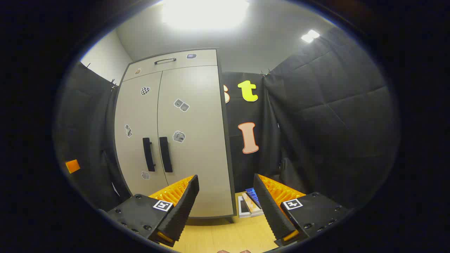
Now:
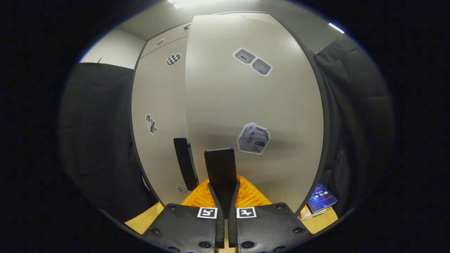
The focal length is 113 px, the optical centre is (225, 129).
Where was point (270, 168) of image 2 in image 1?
[185, 150]
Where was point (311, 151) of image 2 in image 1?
[203, 144]
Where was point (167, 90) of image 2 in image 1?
[147, 119]
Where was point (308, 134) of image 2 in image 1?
[200, 137]
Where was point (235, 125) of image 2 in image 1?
[171, 133]
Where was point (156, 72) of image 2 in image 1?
[142, 109]
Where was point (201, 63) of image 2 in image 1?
[161, 109]
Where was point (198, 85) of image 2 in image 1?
[159, 119]
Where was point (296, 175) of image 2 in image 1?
[199, 155]
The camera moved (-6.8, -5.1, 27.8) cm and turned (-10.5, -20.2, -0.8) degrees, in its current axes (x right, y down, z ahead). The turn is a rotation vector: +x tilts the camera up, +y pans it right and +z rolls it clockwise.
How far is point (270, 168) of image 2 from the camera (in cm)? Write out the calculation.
Match in image 1: (185, 150)
Lens distortion: too large to triangulate
Depth ≈ 14.7 cm
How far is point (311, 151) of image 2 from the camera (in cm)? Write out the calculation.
Match in image 1: (203, 144)
Lens distortion: too large to triangulate
Depth ≈ 13.5 cm
